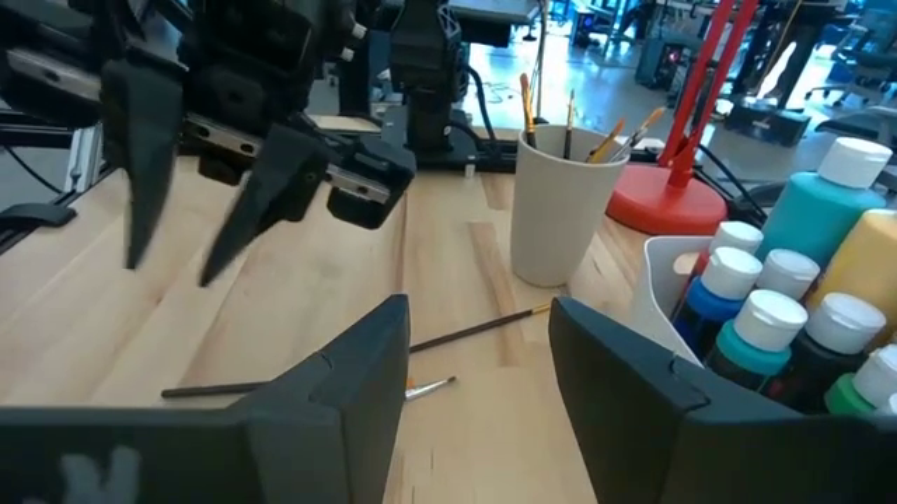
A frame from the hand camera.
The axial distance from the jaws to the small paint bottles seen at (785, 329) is 10.4 cm.
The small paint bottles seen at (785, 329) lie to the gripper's right.
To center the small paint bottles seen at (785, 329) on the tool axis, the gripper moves 16.1 cm right and 5.9 cm down.
